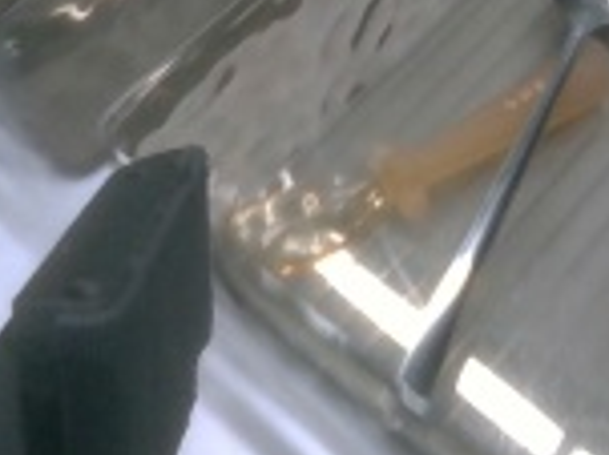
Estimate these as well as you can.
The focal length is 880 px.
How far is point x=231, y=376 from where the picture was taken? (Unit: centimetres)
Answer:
It's roughly 25.3 cm from the lens.
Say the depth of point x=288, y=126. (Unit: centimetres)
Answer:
It's roughly 26.8 cm from the lens.
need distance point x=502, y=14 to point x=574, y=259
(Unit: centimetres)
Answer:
Around 9.5 cm.
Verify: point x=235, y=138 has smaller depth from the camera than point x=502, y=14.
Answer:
Yes.
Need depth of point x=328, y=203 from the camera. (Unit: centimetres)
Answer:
That's 26.9 cm.
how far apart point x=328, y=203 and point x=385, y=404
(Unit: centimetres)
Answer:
I'd say 6.4 cm.
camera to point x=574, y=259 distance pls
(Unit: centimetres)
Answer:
25.1 cm, roughly.
